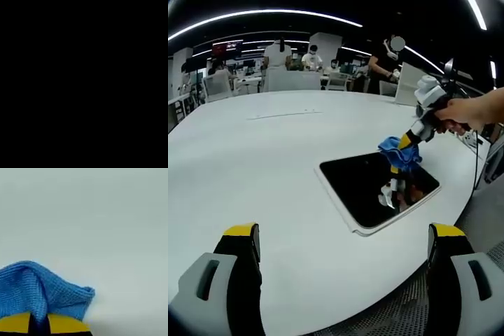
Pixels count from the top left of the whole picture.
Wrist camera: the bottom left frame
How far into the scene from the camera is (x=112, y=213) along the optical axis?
0.545 ft

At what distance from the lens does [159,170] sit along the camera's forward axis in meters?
0.186

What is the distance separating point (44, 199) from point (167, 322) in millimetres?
170

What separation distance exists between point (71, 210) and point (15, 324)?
11.9cm

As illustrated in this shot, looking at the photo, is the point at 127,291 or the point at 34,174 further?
the point at 34,174

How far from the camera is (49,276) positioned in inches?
4.23

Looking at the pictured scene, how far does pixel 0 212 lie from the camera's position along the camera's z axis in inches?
6.67

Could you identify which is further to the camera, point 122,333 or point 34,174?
point 34,174

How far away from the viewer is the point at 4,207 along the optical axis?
17.1 cm

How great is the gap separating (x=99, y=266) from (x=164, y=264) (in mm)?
62

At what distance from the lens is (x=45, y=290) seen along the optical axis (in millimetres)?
107

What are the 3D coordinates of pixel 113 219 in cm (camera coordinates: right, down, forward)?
(2.9, -3.0, 16.4)

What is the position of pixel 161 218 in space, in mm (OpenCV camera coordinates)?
(82, -31, 164)

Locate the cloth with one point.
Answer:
(36, 291)

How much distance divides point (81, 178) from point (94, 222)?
0.058m

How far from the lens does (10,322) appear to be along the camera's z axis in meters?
0.088

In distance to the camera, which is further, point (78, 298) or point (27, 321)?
point (78, 298)

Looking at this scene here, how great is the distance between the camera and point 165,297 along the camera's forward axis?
0.140 m
